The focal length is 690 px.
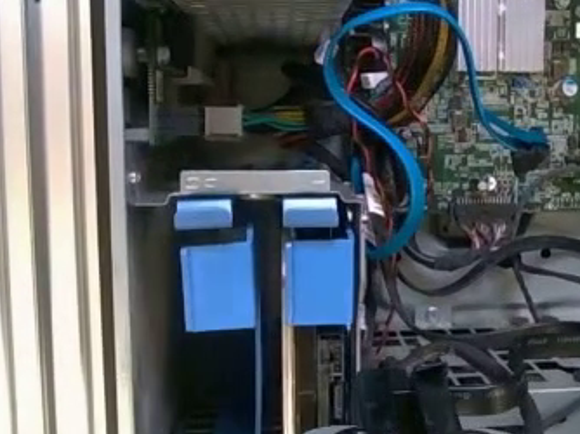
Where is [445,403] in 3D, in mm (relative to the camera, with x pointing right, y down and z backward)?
(29, 35, -128)

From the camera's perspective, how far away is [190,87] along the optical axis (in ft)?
0.797

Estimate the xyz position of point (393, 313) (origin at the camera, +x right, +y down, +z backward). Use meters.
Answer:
(0.055, 0.050, -0.360)

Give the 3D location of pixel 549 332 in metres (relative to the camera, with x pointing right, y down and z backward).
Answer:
(0.125, 0.055, -0.324)

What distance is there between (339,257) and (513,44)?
180mm

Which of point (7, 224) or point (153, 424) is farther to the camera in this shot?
point (7, 224)

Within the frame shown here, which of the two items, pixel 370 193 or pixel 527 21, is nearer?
pixel 370 193

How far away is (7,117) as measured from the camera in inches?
13.66

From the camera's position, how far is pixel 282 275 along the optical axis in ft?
0.707

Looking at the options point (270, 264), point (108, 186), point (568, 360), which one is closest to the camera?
point (108, 186)

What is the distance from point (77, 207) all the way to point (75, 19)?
0.093 meters

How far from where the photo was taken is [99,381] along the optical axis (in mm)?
365

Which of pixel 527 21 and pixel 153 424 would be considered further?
pixel 527 21

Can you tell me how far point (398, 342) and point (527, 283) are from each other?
85mm

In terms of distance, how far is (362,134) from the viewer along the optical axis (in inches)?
11.23

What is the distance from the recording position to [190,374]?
0.329m

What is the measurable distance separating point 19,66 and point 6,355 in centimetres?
14.5

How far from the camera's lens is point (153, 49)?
0.708 feet

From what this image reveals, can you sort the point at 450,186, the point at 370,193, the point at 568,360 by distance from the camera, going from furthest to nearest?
1. the point at 450,186
2. the point at 568,360
3. the point at 370,193

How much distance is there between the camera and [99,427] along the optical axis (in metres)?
0.369

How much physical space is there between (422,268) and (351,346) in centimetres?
14.9

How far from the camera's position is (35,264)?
35.7 cm

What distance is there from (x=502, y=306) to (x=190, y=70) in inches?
8.70
